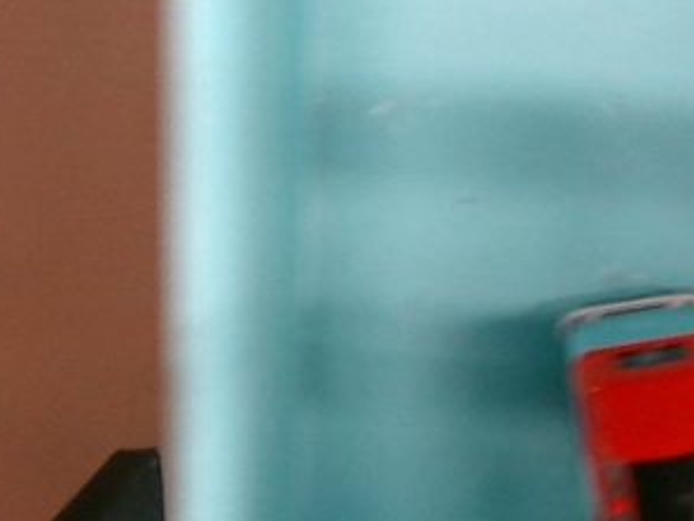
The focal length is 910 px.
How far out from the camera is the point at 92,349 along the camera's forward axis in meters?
0.35

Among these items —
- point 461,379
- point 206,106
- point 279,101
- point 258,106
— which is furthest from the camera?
point 461,379

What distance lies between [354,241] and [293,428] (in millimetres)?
69

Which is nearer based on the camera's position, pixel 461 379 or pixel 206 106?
pixel 206 106

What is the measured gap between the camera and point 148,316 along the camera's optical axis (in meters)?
0.34

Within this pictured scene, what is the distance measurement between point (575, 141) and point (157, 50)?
14.6 centimetres

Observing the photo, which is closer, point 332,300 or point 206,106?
point 206,106

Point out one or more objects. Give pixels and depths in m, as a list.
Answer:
- bus [650,487]: 0.266 m
- blue box [248,174]: 0.264 m

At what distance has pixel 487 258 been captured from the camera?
0.32 meters

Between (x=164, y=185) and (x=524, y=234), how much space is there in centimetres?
12.6

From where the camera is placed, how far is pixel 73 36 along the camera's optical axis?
0.32m

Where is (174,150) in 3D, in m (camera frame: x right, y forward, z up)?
(-0.059, 0.323, 0.039)

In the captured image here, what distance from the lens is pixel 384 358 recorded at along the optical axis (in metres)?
0.33

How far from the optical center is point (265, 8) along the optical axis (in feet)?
0.86

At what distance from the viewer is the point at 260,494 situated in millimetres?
305

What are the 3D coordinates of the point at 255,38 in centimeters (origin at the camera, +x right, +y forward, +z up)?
(-2.6, 25.8, 6.3)

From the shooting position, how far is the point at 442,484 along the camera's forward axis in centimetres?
34.2

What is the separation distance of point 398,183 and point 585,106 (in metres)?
0.07
